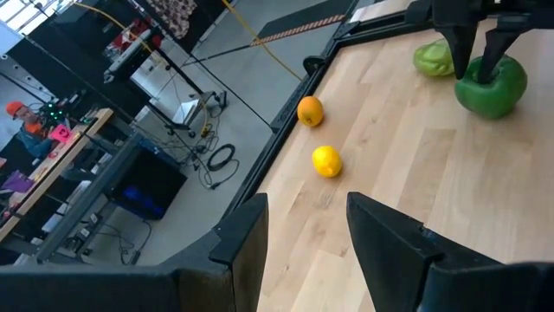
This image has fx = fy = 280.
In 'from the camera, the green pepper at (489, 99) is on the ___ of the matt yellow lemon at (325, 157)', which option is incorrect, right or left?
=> left
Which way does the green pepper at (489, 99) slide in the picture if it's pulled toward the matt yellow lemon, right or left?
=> left
